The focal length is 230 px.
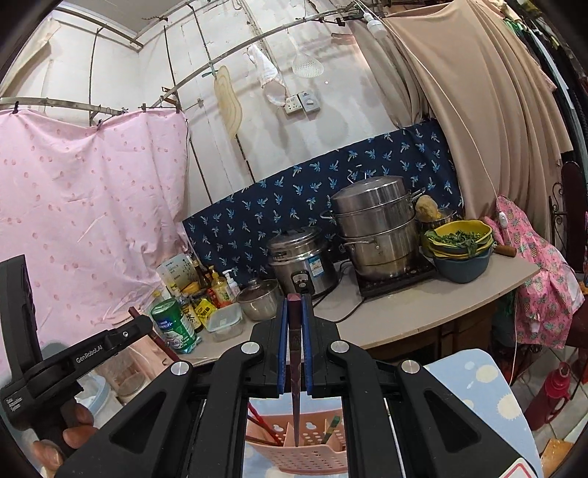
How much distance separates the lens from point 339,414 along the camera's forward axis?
0.888 ft

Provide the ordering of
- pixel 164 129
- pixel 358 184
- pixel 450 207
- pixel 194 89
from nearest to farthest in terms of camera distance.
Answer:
pixel 358 184 < pixel 450 207 < pixel 164 129 < pixel 194 89

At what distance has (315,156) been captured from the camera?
1092 mm

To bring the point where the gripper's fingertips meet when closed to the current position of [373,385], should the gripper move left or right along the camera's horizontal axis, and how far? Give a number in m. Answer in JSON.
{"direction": "right", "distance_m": 0.022}

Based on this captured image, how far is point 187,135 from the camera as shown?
1123 mm

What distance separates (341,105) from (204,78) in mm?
838

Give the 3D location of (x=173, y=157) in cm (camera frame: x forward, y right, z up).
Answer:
(104.9, -66.8, 49.3)

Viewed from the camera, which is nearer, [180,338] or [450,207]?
[180,338]

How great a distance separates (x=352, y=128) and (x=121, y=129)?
46.36 inches

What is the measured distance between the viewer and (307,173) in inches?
39.64

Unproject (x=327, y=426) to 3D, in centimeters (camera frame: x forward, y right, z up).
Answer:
(27.2, 5.0, -28.0)

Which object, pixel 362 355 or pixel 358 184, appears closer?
pixel 362 355

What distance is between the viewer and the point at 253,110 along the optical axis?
1.063 meters

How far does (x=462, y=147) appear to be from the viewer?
2.379ft

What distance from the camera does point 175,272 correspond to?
1045 millimetres

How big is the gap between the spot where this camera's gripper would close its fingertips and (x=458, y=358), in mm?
492

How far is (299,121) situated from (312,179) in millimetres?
344

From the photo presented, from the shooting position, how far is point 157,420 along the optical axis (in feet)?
0.128

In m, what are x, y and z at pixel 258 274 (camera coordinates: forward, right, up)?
(1.250, -0.204, -0.149)

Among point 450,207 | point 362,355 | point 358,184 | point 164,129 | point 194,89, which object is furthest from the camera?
point 194,89

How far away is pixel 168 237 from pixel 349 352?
1.188 metres

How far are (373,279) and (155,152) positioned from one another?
118.5 cm

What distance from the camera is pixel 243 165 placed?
1.152 meters

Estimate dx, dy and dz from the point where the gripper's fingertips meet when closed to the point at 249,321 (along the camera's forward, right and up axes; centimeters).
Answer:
(76.1, -19.0, -26.6)

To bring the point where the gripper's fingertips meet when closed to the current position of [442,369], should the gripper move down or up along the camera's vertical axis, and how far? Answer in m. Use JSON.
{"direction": "down", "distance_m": 0.233}

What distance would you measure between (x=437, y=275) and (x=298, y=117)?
978mm
